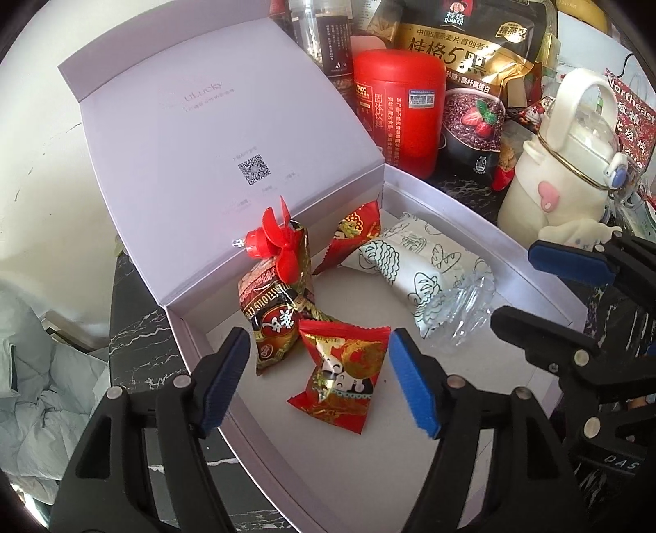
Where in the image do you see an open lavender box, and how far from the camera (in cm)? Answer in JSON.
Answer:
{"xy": [470, 217], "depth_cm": 17.1}

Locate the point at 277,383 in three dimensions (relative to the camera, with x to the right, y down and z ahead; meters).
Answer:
(-0.031, 0.087, 0.166)

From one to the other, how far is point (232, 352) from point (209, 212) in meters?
0.110

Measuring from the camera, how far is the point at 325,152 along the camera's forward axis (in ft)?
0.633

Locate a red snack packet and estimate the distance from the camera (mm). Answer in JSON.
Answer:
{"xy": [340, 381], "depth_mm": 128}

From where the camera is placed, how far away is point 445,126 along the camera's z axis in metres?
0.258

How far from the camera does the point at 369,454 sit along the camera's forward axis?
0.129m

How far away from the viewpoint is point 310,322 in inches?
5.66

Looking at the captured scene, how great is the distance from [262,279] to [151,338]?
0.155 meters

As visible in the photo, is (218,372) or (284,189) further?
(284,189)

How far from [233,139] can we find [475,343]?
0.244m

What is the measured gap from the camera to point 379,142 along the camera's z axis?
244 millimetres

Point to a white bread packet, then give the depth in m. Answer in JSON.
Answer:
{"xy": [410, 263], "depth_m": 0.155}

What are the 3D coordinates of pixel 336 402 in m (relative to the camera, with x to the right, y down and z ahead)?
(0.009, 0.080, 0.128)

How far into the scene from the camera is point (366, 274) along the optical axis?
0.209 m

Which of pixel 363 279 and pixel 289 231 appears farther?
pixel 363 279

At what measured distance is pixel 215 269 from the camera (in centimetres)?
16.4

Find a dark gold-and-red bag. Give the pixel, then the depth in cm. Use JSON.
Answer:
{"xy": [275, 324], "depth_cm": 15.5}

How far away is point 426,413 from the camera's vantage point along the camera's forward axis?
0.065m

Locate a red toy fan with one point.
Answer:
(273, 242)

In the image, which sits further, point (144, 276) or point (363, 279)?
point (363, 279)

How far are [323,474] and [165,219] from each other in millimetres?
206
